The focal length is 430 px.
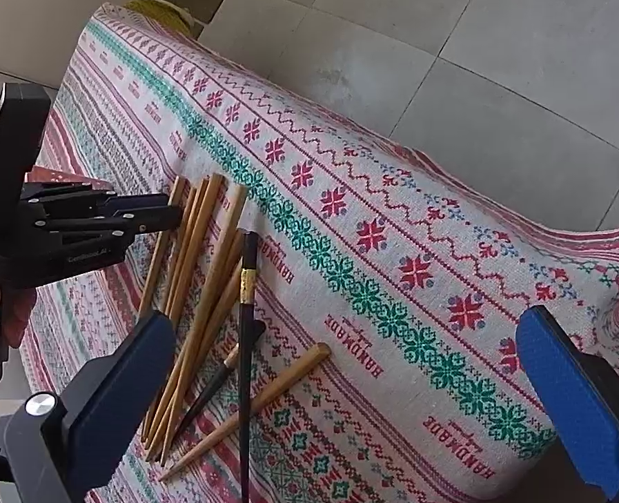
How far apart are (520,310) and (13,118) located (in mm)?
265

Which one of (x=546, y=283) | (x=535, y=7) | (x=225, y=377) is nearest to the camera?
(x=546, y=283)

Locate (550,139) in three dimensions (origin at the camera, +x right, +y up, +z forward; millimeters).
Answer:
(269, 120, 410)

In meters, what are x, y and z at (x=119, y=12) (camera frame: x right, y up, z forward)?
(-0.302, 0.351, 0.531)

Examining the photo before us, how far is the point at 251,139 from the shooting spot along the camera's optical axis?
0.255 m

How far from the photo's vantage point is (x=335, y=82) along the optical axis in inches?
24.14

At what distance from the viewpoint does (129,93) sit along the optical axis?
0.397m

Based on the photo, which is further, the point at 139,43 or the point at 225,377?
the point at 139,43

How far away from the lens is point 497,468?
0.148 m

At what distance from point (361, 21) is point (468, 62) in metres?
0.206

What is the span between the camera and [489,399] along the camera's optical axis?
0.501 feet

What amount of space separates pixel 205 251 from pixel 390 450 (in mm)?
172

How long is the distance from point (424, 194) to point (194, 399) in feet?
0.693

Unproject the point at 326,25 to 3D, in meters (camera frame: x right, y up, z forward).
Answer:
(0.024, 0.372, 0.634)

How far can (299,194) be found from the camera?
225 millimetres

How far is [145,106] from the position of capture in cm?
36.3

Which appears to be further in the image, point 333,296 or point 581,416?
point 333,296

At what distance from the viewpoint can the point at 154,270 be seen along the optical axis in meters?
0.308

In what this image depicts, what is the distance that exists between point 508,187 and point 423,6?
11.55 inches

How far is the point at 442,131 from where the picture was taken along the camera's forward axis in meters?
0.499

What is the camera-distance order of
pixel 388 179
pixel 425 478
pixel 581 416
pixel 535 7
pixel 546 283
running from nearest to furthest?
pixel 581 416 → pixel 546 283 → pixel 425 478 → pixel 388 179 → pixel 535 7

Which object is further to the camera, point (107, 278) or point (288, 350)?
point (107, 278)

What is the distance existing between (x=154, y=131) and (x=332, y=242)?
22.4 centimetres
